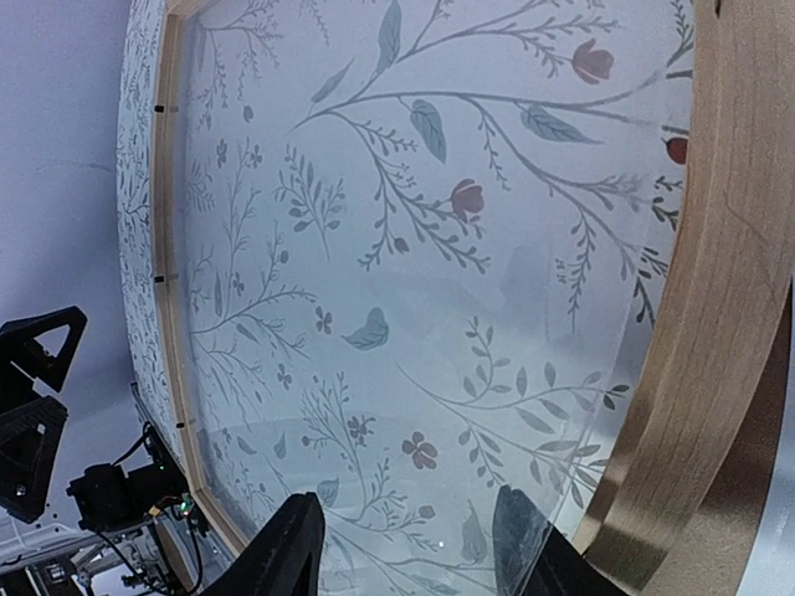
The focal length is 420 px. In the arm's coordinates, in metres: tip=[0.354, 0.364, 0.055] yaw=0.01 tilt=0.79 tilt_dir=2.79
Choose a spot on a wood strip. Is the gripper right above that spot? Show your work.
Wood strip: pixel (733, 261)
Where the gripper would land: (503, 440)
Offset right in the image ~ 0.060 m
Offset up in the image ~ 0.062 m
Image right, in the arm's axes = (cos(yaw), sin(yaw)) = (cos(0.01), sin(0.01)) = (1.000, 0.010)
Image up, in the arm's axes = (-sin(yaw), cos(yaw)) = (-0.010, 1.000)
Move = offset right * image right + offset up * image up = 0.060 * (1.000, 0.010) + 0.062 * (-0.010, 1.000) = (0.059, 0.063) m
New position = tip + move = (0.354, 0.364) + (0.059, 0.063) = (0.413, 0.427) m
Length of the move = sqrt(0.059**2 + 0.063**2) = 0.086 m
Lined up (within 0.02 m)? 0.086 >= 0.02, so no
